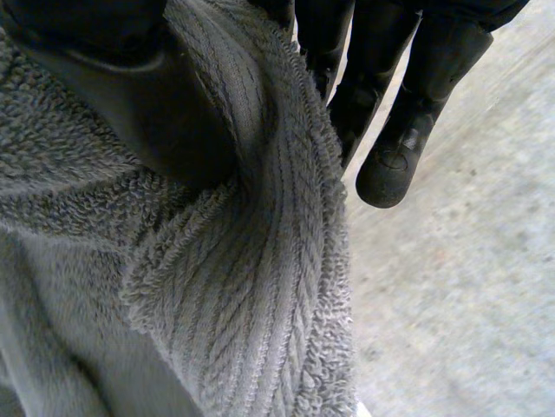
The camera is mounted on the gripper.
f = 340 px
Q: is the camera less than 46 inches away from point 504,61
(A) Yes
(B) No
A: (A)
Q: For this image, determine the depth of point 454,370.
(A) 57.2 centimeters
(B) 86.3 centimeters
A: (A)
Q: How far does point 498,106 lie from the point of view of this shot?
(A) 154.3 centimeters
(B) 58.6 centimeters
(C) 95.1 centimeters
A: (B)
